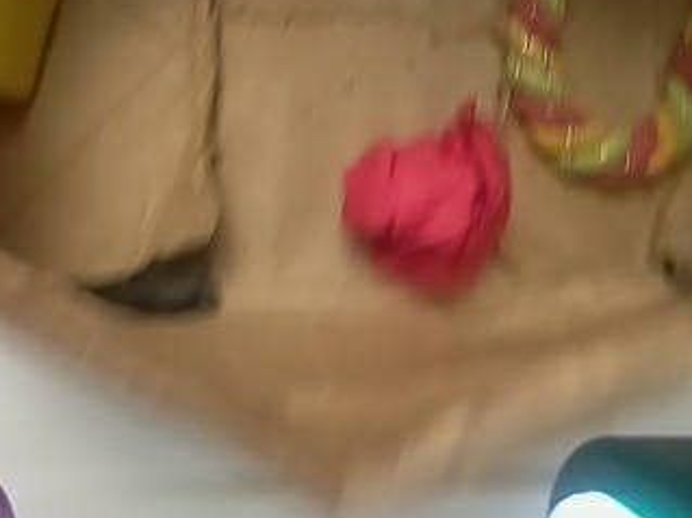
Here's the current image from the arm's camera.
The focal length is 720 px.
Judging from the image, how far is the crumpled red paper ball at x=428, y=202 from the surface at x=204, y=308?
A: 0.083m B: 0.141m
A
Judging from the image, how far is the surface at x=196, y=189 from the surface at x=632, y=120?
A: 0.325m B: 1.472m C: 0.692m D: 0.153m
D
Judging from the image, how far is the surface at x=597, y=245 from the surface at x=289, y=24?
A: 0.132m B: 0.085m C: 0.035m D: 0.054m
A
Judging from the image, how far is the surface at x=70, y=402 from the surface at x=385, y=124?
A: 0.144m B: 0.089m C: 0.234m
A
Estimate the distance between the camera and the crumpled red paper ball at x=428, y=202.
A: 0.218m B: 0.109m
A
What's the range from the camera to the surface at x=70, y=402?
A: 0.148m B: 0.059m C: 0.094m D: 0.234m
D
